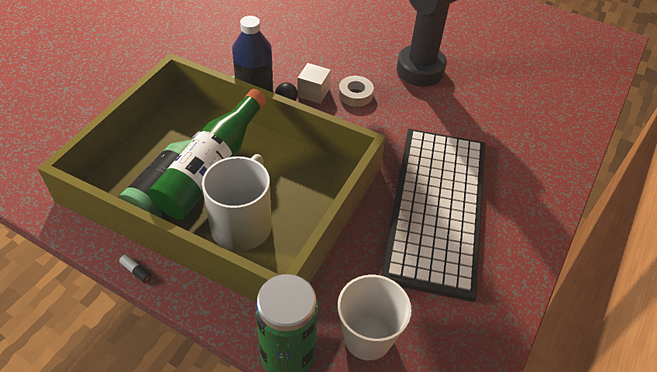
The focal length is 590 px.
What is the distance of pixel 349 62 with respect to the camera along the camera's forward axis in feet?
3.665

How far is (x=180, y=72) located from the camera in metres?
0.996

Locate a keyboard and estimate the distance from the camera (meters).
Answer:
(437,216), 0.870 meters

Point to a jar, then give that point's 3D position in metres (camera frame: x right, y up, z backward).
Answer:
[287,324], at (-0.043, -0.143, -0.607)

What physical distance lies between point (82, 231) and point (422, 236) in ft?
1.603

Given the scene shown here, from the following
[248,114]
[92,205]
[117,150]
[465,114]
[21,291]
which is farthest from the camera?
[21,291]

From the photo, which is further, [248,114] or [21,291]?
[21,291]

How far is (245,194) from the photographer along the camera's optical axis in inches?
34.16

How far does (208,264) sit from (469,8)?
82.3cm

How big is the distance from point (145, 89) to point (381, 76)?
424 mm

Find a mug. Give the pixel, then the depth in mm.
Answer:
[238,190], 860 mm

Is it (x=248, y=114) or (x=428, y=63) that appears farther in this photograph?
(x=428, y=63)

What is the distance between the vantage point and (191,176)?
789mm

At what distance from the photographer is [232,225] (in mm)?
783

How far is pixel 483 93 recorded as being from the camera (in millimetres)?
1076

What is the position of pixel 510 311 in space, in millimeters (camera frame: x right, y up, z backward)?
(244, -169, -789)

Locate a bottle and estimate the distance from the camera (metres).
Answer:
(202, 156), 0.806 metres

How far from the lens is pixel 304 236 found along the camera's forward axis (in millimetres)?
850

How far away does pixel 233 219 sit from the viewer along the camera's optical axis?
772 millimetres

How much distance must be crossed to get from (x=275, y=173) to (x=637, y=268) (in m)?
0.539

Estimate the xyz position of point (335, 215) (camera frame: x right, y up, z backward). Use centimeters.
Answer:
(1.0, -4.0, -79.3)
